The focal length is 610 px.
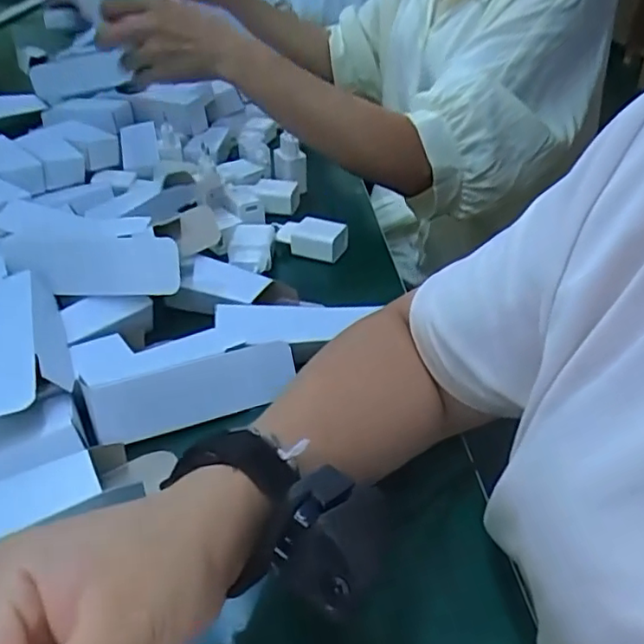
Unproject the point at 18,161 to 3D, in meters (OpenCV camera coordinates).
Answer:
(-0.319, -0.169, 0.637)

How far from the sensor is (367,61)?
3.081ft

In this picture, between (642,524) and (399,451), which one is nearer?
(642,524)

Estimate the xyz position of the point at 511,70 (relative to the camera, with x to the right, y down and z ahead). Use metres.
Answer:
(0.189, -0.250, 0.602)

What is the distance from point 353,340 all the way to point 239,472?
0.450 ft

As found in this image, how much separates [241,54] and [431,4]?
0.928 ft

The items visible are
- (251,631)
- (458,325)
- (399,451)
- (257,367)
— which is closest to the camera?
(251,631)

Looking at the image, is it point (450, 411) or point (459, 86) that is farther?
point (459, 86)

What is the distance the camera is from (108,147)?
2.264ft

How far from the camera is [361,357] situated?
343mm

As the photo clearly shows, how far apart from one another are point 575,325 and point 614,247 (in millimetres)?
32

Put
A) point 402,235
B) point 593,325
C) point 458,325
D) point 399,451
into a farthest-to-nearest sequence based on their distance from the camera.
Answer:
point 402,235
point 399,451
point 458,325
point 593,325

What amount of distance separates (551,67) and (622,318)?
19.57 inches

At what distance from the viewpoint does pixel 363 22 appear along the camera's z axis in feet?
2.867

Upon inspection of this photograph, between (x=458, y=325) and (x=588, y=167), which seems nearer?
(x=588, y=167)

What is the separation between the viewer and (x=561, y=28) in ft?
1.994

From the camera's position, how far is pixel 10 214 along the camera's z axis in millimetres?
544

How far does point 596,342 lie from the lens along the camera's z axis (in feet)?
0.727

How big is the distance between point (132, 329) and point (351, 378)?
8.09 inches

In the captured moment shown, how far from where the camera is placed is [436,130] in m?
0.596

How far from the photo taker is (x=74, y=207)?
0.587 meters

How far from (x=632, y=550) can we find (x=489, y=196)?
19.62 inches

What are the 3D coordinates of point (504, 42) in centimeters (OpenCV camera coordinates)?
(18.2, -27.8, 60.3)
